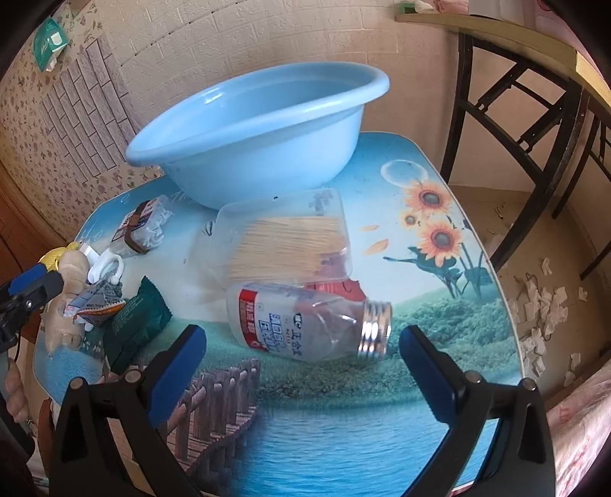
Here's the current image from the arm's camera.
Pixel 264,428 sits 10.3 cm from the camera.
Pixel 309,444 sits 9.5 cm from the camera.
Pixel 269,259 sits 15.8 cm from the camera.
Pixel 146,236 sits 18.0 cm from the camera.
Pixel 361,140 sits 25.4 cm from the camera.
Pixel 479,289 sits 12.5 cm from the camera.
